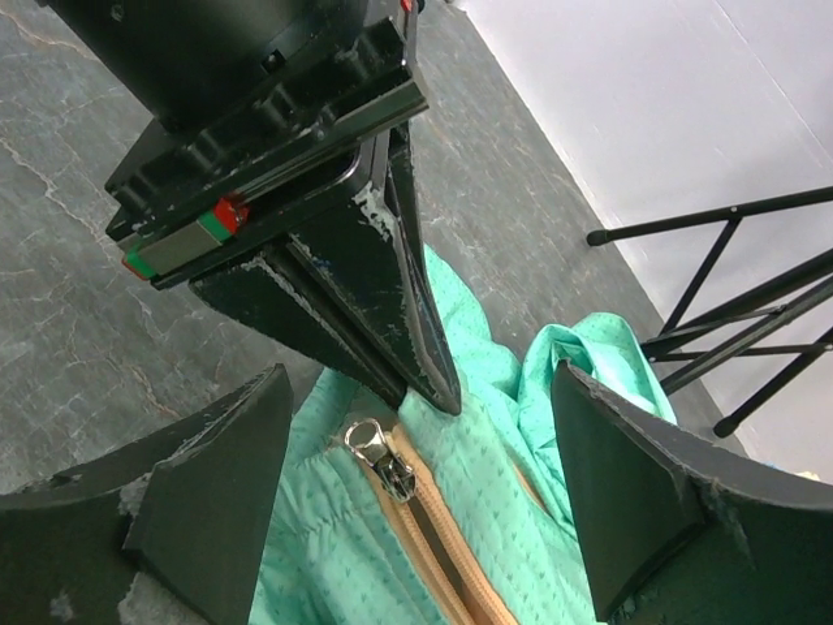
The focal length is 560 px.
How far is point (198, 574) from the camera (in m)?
0.09
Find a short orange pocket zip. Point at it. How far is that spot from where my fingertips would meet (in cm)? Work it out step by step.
Where the fingertips would meet: at (420, 378), depth ~ 15.0 cm
Short orange pocket zip: at (411, 501), depth ~ 16.1 cm
Forward = object depth - fingertip depth = 16.1 - 15.0 = 1.1 cm
Right of the fingertips ~ -0.3 cm
Down from the fingertips ~ 3.7 cm
Total distance = sqrt(forward**2 + right**2 + down**2) = sqrt(1.1**2 + (-0.3)**2 + 3.7**2) = 3.9 cm
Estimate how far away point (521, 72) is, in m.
0.77
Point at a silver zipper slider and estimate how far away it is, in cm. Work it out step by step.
Pixel: (366, 442)
Opposite edges: (354, 424), (413, 495)
Apparent span = sqrt((413 - 354)**2 + (495 - 424)**2) = 92 px
Real span ~ 2.7 cm
Depth = focal length * real span / apparent span = 560 * 2.7 / 92 = 16.4 cm
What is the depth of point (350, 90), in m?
0.10
